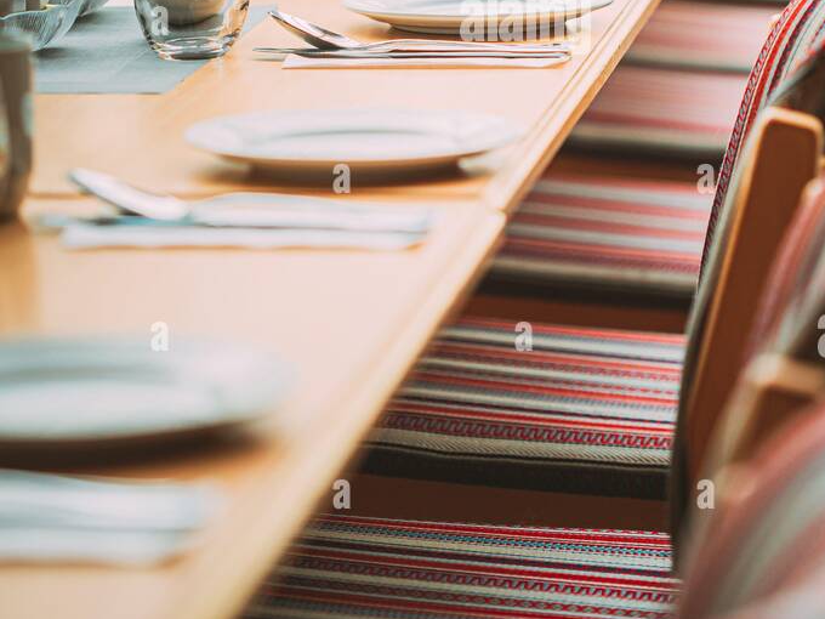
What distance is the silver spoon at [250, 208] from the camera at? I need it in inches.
Approximately 64.1 inches
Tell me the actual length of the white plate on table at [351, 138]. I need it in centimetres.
Approximately 18.6 centimetres
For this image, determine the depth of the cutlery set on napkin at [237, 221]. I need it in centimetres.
Approximately 161.0 centimetres
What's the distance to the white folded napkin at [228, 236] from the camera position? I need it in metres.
Approximately 1.591 metres
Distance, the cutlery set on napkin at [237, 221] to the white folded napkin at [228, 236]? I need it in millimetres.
Approximately 20 millimetres
